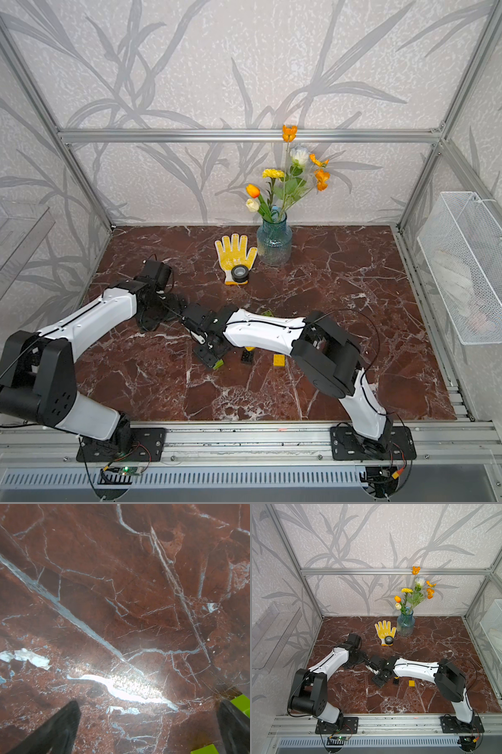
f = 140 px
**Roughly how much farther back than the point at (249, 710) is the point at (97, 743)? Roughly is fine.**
About 4 centimeters

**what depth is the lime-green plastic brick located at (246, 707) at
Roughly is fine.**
About 14 centimeters

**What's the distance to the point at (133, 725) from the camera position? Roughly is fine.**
About 16 centimeters

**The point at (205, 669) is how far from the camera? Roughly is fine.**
About 15 centimeters

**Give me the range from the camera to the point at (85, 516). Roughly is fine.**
About 13 centimeters

